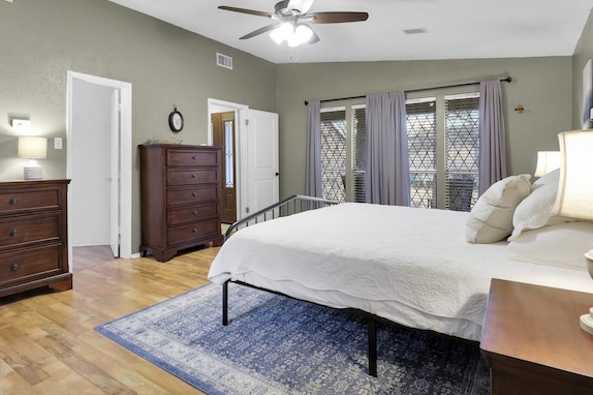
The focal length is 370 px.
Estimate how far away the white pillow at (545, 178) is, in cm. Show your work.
Endpoints: (533, 183), (559, 179)
Actual size ≈ 14.1 cm
Size in pixels = √((559 − 533)² + (183 − 179)²) = 26 px
Distance from the camera = focal length × actual size / size in pixels = 370 × 14.1 / 26 = 200.7 cm
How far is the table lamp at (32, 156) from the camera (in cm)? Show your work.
Endpoints: (32, 136), (32, 179)
Actual size ≈ 37.8 cm
Size in pixels = 179 − 136 = 43 px
Distance from the camera = focal length × actual size / size in pixels = 370 × 37.8 / 43 = 325.3 cm
